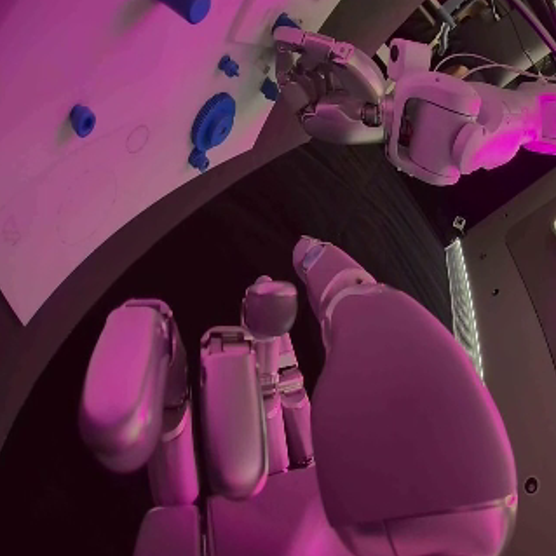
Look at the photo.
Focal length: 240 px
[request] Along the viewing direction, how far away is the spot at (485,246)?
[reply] About 187.5 cm
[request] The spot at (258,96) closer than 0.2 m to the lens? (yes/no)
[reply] No
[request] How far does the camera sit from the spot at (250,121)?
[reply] About 35.0 cm
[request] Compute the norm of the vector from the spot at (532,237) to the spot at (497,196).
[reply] About 82.0 cm
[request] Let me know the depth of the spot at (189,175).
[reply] About 30.8 cm
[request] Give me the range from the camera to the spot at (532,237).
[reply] About 132.0 cm
